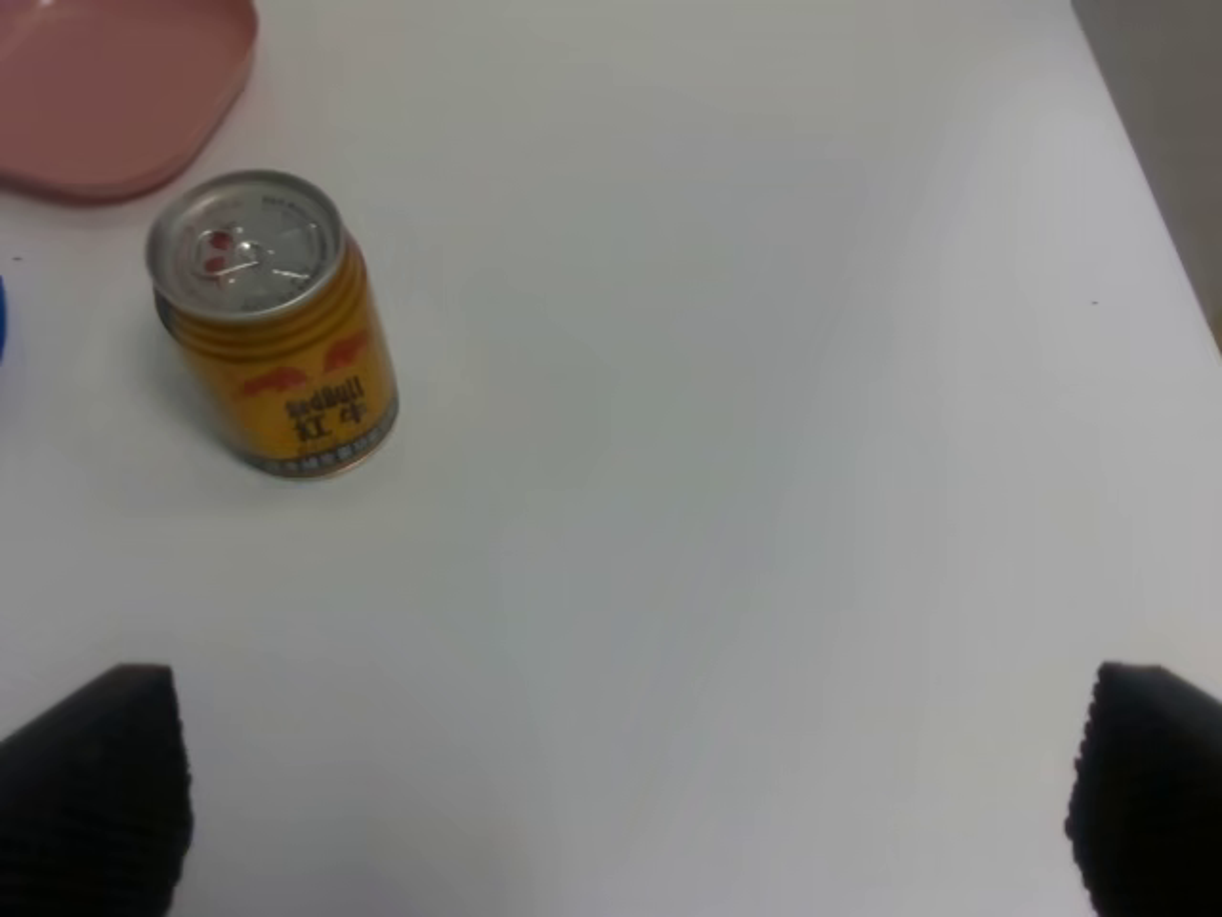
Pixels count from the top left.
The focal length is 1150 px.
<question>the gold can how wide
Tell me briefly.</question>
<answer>Something like 0.062 m.</answer>
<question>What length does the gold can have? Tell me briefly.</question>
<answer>Around 0.106 m long.</answer>
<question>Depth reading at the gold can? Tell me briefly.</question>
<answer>Depth: 0.351 m.</answer>
